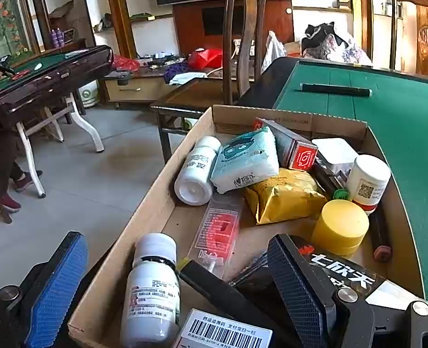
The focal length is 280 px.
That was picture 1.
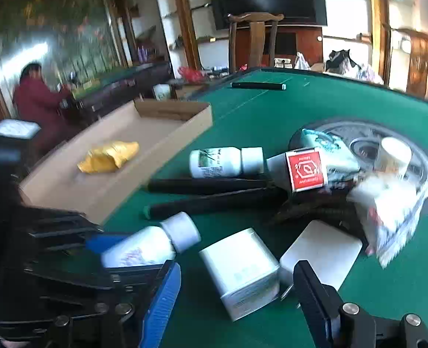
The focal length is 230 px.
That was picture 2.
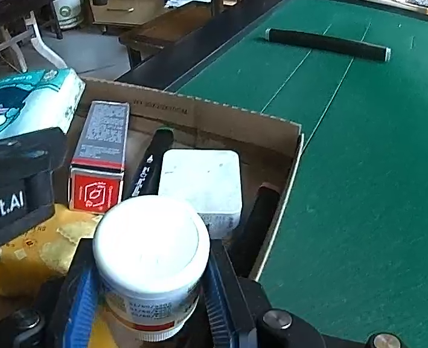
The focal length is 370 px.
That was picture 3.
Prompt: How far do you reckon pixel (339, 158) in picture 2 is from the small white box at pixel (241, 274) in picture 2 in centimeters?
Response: about 16.2 cm

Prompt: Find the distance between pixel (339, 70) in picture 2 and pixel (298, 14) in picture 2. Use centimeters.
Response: about 70.2 cm

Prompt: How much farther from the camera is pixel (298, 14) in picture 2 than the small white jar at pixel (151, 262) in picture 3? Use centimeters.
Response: 154.2 cm

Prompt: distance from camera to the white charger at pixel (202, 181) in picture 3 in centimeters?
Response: about 20.4 cm

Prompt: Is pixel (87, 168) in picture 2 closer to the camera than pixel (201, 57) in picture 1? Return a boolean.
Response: true

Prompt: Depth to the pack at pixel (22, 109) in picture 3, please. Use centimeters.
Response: about 15.0 cm

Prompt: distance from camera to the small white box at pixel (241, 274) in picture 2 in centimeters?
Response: about 10.9 cm

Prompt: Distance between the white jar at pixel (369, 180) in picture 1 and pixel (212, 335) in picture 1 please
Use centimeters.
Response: about 15.6 cm

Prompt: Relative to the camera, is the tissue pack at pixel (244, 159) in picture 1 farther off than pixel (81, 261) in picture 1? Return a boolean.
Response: true

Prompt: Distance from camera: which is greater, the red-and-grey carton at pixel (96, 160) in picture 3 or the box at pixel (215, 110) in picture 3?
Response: the box

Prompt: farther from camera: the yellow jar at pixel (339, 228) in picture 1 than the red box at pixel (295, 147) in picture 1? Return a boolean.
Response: false

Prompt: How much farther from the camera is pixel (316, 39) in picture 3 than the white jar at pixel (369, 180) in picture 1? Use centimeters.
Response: 19.3 cm

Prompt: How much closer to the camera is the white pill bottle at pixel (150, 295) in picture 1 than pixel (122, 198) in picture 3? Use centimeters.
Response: 4.5 cm

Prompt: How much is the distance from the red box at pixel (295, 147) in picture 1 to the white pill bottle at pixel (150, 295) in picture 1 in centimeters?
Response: about 17.3 cm

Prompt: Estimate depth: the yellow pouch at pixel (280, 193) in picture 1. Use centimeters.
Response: about 21.6 cm

